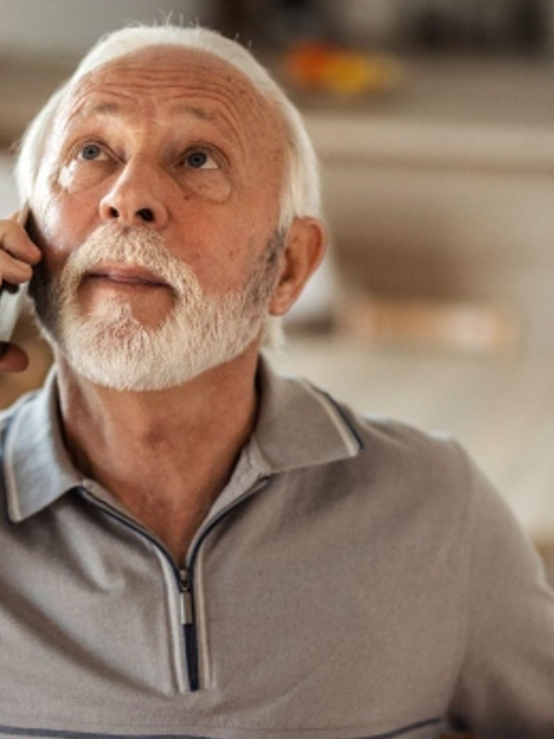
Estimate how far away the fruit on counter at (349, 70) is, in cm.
427.0
